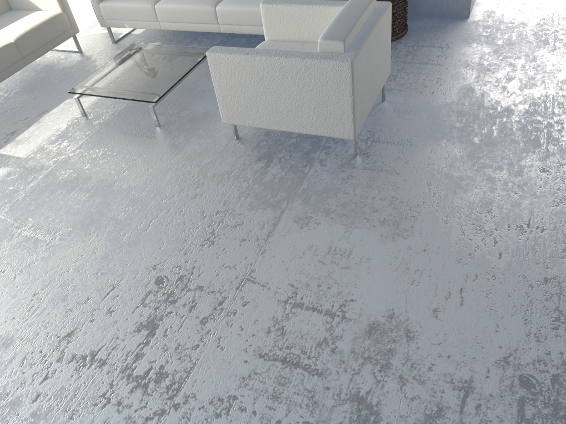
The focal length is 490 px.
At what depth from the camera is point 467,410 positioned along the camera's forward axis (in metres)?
1.63

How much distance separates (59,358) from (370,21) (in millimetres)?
2175

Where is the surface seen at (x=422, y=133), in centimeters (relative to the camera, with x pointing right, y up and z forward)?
(79, 45, 280)

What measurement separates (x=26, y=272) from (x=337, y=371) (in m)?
1.58

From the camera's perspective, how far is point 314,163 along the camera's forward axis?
272cm

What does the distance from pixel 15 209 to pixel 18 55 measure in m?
1.65

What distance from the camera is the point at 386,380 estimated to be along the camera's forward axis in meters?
1.74

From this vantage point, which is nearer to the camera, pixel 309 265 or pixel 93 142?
pixel 309 265

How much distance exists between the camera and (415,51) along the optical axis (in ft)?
11.7

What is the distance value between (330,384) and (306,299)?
0.39 m

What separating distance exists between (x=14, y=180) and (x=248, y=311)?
6.08ft

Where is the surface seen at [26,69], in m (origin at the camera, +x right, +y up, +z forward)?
(-2.20, 1.23, 4.23)

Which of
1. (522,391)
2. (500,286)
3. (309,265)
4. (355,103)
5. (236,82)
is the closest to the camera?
(522,391)

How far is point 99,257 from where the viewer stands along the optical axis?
2.39 metres

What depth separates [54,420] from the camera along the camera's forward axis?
5.87 feet

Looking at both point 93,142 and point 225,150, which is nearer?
point 225,150

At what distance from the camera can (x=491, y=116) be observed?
2.84 metres

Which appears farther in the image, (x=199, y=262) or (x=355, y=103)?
(x=355, y=103)

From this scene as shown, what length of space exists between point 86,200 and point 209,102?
43.7 inches

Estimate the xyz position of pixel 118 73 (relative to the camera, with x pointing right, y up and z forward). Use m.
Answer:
(-1.16, 0.98, 3.47)

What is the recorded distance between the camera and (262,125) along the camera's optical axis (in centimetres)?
275

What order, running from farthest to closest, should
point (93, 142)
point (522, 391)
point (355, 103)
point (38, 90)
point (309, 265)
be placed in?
point (38, 90) > point (93, 142) > point (355, 103) > point (309, 265) > point (522, 391)

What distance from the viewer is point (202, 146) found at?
3.00m
